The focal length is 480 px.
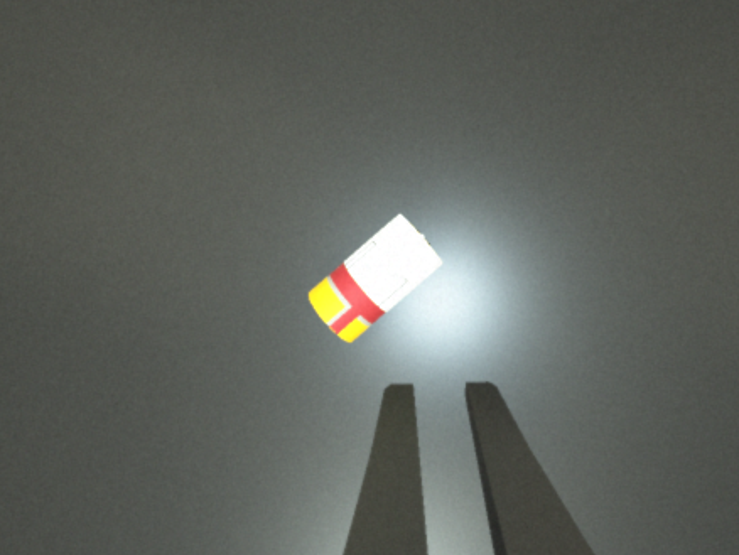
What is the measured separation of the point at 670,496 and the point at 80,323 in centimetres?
32.5

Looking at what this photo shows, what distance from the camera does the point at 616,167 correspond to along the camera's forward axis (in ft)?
0.783

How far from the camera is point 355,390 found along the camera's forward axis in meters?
0.257

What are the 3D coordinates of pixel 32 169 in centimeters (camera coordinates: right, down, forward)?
(-20.5, -6.7, 30.2)

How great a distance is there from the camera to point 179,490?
271 millimetres

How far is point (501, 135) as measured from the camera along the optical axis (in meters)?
0.251

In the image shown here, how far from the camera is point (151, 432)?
0.276 m

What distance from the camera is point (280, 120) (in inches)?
10.81

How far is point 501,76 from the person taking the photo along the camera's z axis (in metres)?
0.253

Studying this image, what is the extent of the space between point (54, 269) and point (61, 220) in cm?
2.9

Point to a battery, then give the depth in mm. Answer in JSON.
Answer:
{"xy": [373, 279], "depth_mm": 225}

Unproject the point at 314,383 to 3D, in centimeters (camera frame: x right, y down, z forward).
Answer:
(-2.8, 5.6, 26.1)

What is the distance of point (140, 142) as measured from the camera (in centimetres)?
29.0

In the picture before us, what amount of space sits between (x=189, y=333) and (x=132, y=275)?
0.161ft
